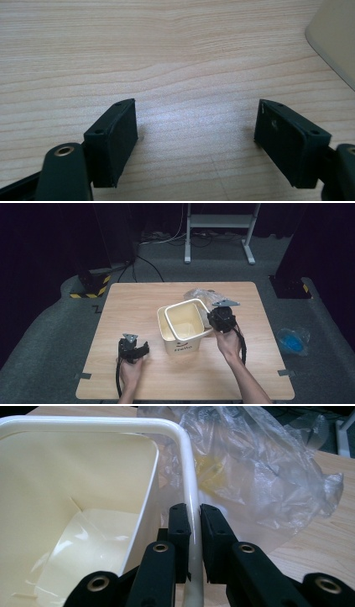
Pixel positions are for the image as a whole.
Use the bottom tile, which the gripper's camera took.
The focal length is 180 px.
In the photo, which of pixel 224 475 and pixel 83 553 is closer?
pixel 224 475

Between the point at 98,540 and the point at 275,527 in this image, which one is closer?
the point at 275,527

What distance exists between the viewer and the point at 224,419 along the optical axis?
0.494 ft

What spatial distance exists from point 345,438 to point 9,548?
6.366 feet

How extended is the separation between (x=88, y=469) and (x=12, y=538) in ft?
0.352

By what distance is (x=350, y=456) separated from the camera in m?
1.315

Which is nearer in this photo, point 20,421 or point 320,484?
point 320,484

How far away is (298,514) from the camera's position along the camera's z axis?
145mm

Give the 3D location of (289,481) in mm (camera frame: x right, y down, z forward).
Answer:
(84, -19, 136)

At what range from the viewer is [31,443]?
0.183 metres

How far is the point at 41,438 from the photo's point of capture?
0.603 feet

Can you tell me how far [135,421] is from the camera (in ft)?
0.527

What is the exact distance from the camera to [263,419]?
12.6cm

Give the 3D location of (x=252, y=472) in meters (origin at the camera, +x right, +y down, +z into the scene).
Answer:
(0.059, -0.027, 0.142)

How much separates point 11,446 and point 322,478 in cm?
26.7

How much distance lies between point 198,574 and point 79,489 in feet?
0.733

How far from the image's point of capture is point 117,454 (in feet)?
0.644
